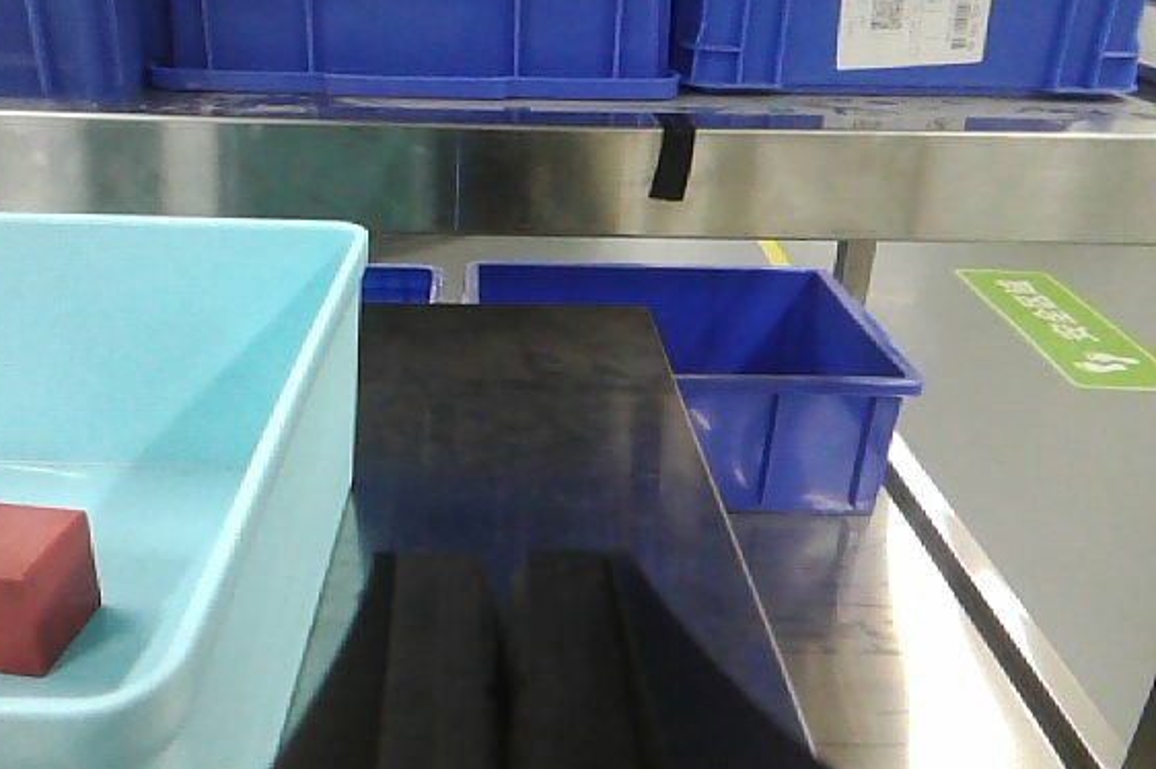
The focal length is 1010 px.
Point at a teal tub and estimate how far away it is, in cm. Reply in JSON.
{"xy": [284, 484], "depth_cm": 23.1}
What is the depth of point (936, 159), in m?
0.520
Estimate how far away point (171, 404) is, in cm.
38.1
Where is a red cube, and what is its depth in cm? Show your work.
Location: (5, 589)
Edges: (5, 504), (5, 673)
Size in pixels = 673 - 504 = 169 px
Real size ≈ 4.8 cm
Depth = focal length × real size / size in pixels = 1010 × 4.8 / 169 = 28.7 cm
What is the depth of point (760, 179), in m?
0.523
